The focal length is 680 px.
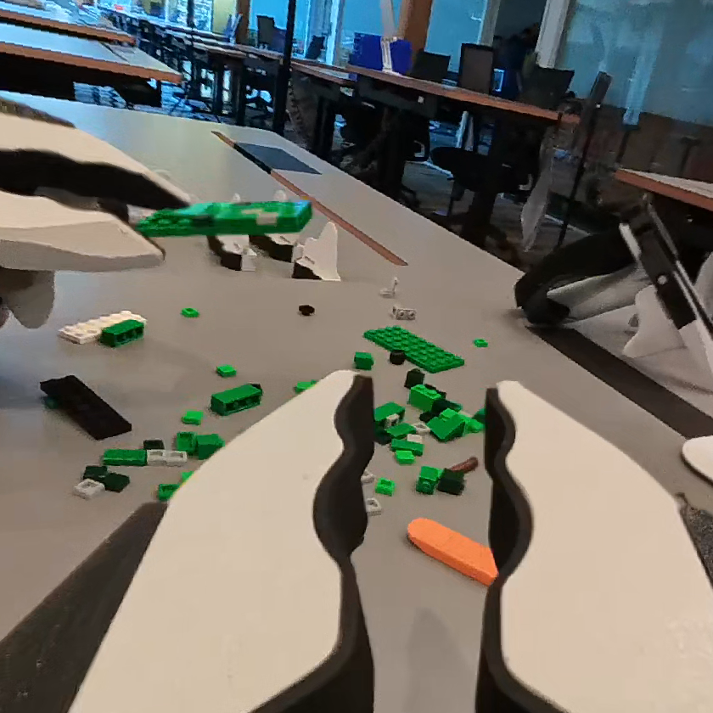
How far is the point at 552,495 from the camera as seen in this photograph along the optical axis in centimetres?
9.2

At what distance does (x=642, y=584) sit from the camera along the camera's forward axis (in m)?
0.076

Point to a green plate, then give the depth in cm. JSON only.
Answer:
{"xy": [412, 347], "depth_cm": 45.0}

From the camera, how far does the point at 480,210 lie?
3432 millimetres

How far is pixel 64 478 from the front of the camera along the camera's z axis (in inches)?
10.87

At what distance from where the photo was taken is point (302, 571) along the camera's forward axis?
0.081m

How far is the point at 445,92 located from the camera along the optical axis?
324.6 cm

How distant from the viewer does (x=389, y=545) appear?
262 mm

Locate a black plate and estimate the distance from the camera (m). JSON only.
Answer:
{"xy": [84, 406], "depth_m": 0.318}

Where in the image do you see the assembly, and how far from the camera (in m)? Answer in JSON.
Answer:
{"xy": [238, 217], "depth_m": 0.272}

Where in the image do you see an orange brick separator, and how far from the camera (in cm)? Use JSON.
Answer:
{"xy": [450, 548], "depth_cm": 25.6}
